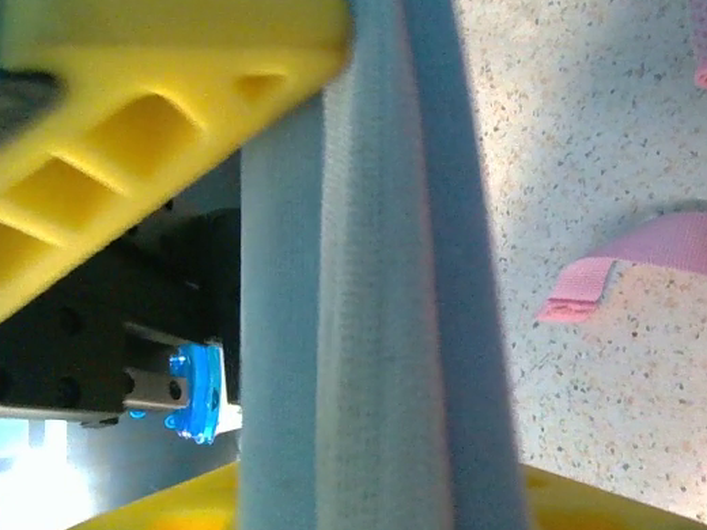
The camera sees the soft rectangular pouch at <359, 306> at a depth of 5.5 centimetres.
The estimated depth of the spot at <273, 519> from the camera is 5.6 centimetres.
Judging by eye, the spot at <403, 131> is 6.1 centimetres from the camera.
Of the pair the spot at <123, 324> and the spot at <422, 114>, the one farther out is the spot at <123, 324>.
Between the spot at <441, 75> and the spot at <177, 325>, the one lying at greater depth is the spot at <177, 325>.
From where the picture was taken, the spot at <702, 387> is about 19.5 centimetres away.
